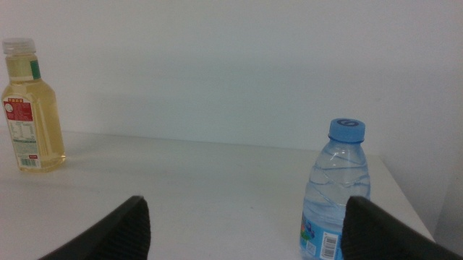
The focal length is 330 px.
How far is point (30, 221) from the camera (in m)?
0.41
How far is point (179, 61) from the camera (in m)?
0.62
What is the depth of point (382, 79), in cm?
58.9
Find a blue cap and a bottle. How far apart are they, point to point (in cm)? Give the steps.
Blue cap: pixel (346, 128), depth: about 30.3 cm
Bottle: pixel (27, 97), depth: about 48.6 cm
Offset across the image: about 41.0 cm
Depth offset = 48.6 - 30.3 = 18.3 cm
Total distance = sqrt(offset across the image^2 + depth offset^2) = sqrt(41.0^2 + 18.3^2) = 44.9 cm
